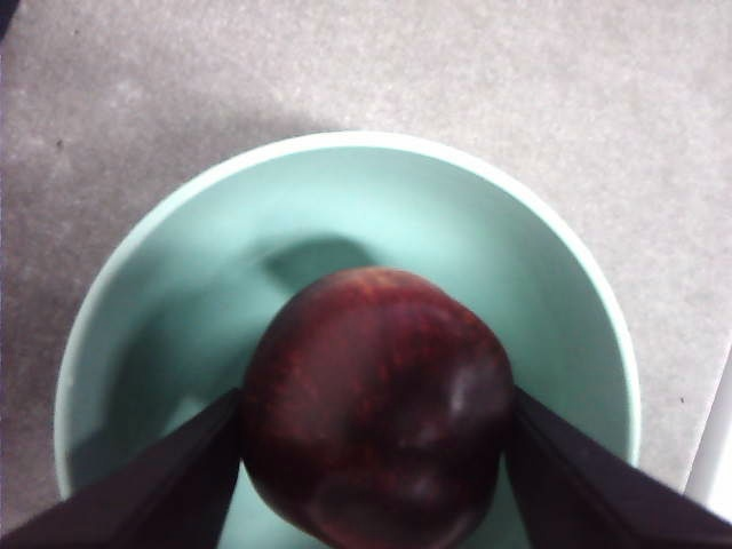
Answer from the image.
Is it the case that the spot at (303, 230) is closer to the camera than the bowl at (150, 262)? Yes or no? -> no
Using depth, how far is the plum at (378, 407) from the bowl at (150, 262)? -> 6.0 cm or so.
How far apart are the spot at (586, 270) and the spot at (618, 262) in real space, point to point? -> 7.3 cm or so.
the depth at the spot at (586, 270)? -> Its depth is about 11.3 cm.
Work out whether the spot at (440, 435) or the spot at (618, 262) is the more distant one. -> My answer is the spot at (618, 262).
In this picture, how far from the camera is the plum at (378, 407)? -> Looks like 9.5 cm.
